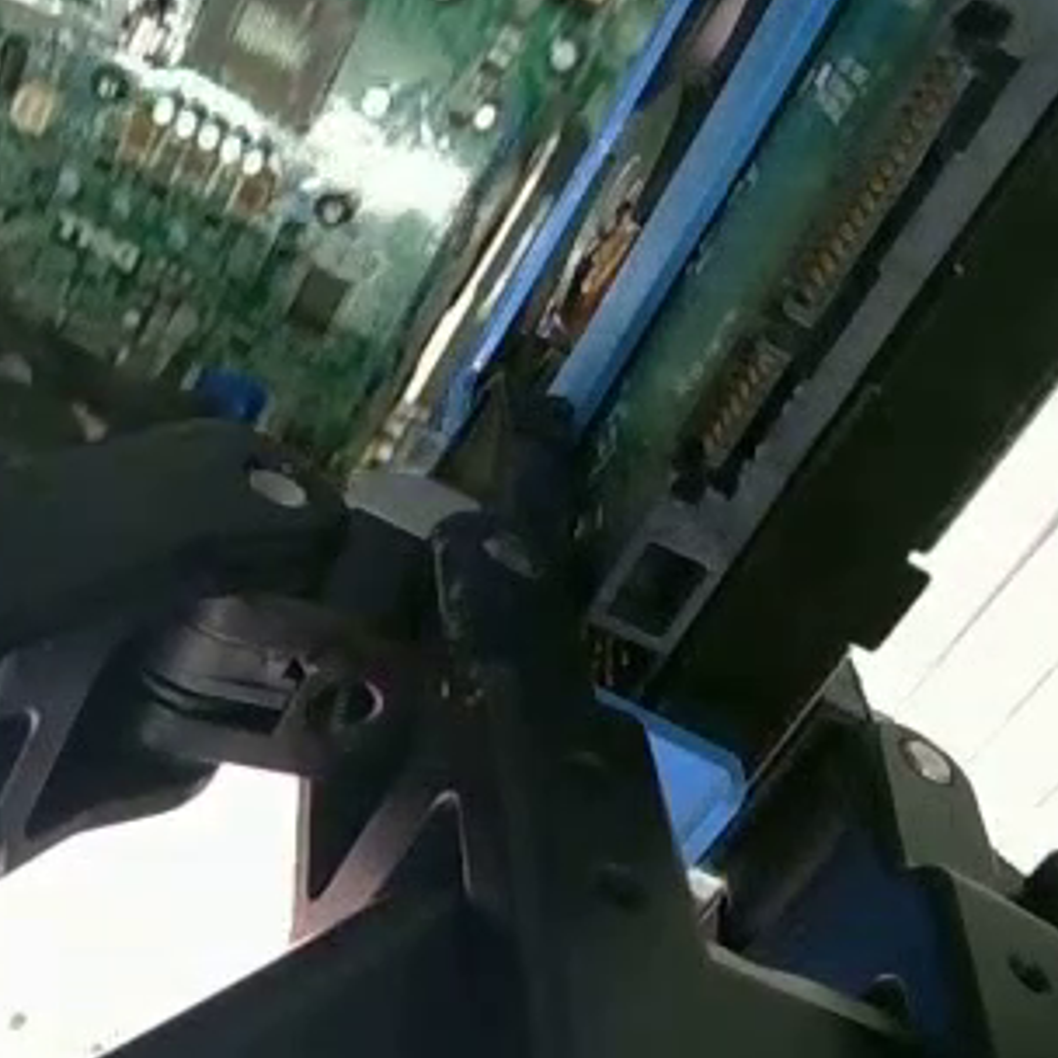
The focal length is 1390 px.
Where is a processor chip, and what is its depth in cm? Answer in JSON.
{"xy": [269, 36], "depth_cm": 40.3}
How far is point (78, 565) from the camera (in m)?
0.090
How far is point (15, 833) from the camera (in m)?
0.092
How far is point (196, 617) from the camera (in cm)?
10.1
